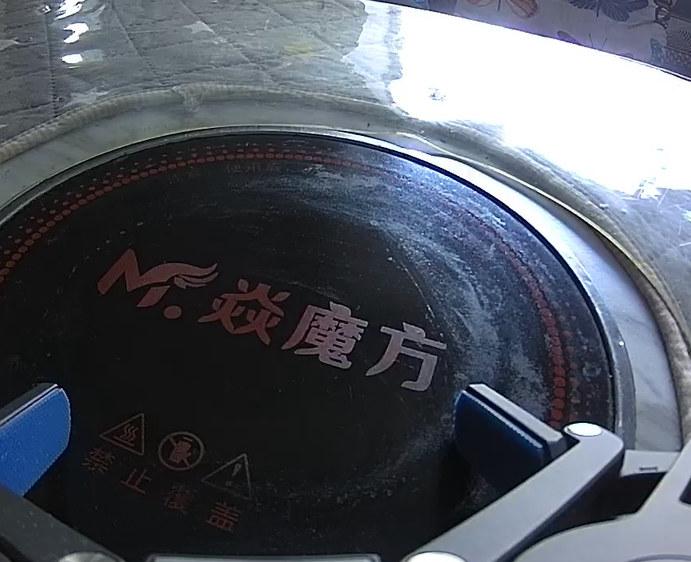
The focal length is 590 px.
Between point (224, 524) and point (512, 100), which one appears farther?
point (512, 100)

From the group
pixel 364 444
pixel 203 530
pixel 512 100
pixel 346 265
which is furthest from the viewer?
pixel 512 100

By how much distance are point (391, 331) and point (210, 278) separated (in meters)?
0.062

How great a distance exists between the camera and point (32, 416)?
0.339 ft

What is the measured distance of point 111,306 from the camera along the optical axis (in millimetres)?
180

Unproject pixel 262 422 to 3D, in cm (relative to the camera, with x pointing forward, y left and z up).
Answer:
(15.5, 2.2, -3.8)

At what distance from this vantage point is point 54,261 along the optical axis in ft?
0.631

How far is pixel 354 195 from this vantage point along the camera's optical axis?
23.6 centimetres

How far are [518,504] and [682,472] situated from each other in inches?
1.06

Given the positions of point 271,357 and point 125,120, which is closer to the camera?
point 271,357

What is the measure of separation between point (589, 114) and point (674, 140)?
0.056 m

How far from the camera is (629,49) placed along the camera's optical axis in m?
1.380

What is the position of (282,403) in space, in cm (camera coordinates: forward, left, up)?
(16.1, 1.7, -3.4)

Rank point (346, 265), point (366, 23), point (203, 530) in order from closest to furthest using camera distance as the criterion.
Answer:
1. point (203, 530)
2. point (346, 265)
3. point (366, 23)

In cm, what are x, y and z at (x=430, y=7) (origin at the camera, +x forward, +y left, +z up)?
(152.4, -25.7, 75.4)

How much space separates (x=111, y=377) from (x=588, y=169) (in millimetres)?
226

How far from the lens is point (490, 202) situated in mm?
241

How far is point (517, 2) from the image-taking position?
1.421m

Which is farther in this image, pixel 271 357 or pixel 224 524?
pixel 271 357

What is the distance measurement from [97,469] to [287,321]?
0.074 meters

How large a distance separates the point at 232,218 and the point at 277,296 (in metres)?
0.045

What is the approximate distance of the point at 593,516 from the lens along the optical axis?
82 millimetres

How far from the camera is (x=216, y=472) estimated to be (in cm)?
14.2
